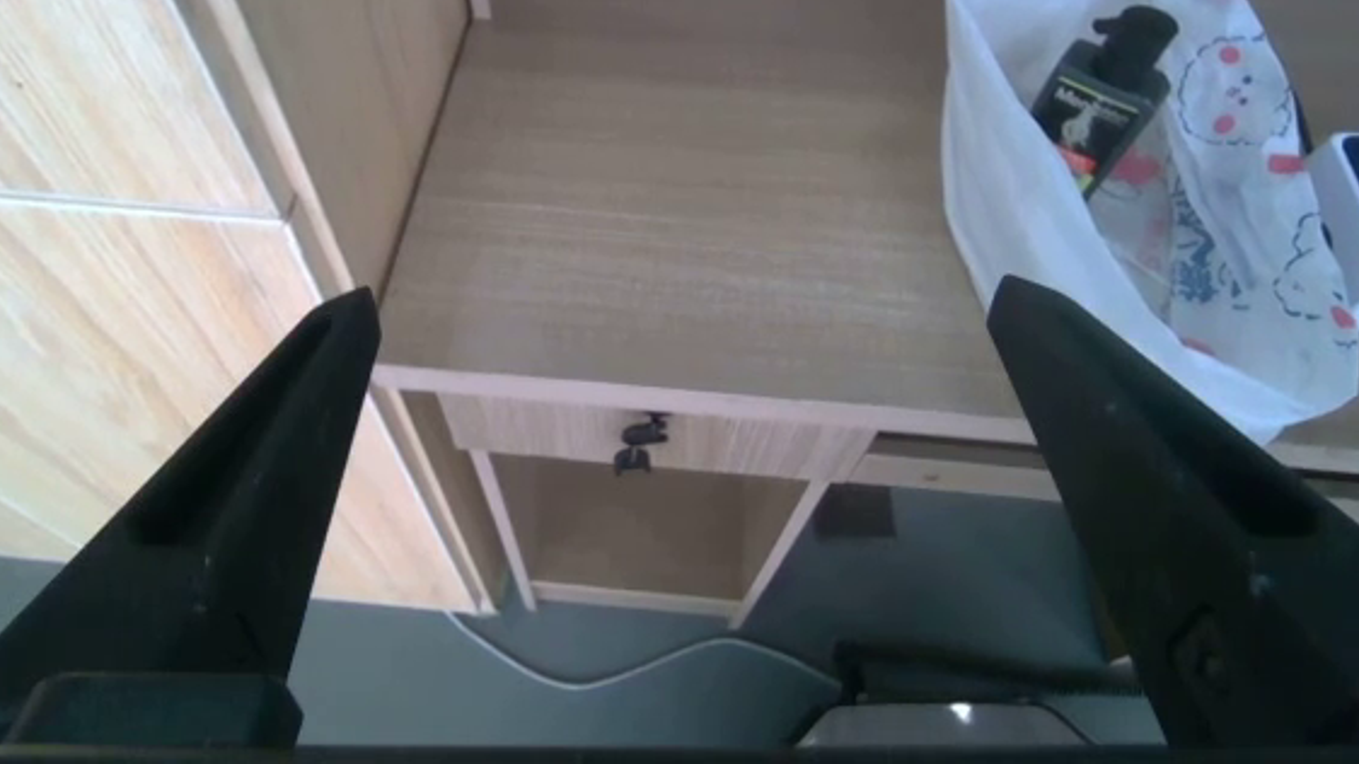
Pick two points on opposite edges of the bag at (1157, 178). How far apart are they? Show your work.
True span ≈ 19.4 cm
Endpoints: (954, 235), (1297, 140)
Apparent span = √((1297 − 954)² + (235 − 140)²) = 356 px
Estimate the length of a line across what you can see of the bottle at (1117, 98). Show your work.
True span ≈ 5.9 cm
Endpoints: (1064, 57), (1148, 123)
Apparent span = √((1148 − 1064)² + (123 − 57)²) = 107 px
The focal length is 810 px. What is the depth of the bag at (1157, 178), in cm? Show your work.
Depth = focal length × true span ÷ apparent span = 810 × 19.4 ÷ 356 = 44.1 cm
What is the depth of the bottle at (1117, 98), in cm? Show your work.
Depth = focal length × true span ÷ apparent span = 810 × 5.9 ÷ 107 = 44.7 cm
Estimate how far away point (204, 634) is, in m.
0.076
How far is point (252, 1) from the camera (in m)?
0.304
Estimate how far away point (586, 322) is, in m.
0.467
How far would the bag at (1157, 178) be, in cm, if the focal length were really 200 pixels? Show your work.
Depth = focal length × true span ÷ apparent span = 200 × 19.4 ÷ 356 = 10.9 cm
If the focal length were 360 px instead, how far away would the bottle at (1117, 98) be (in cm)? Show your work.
Depth = focal length × true span ÷ apparent span = 360 × 5.9 ÷ 107 = 19.9 cm
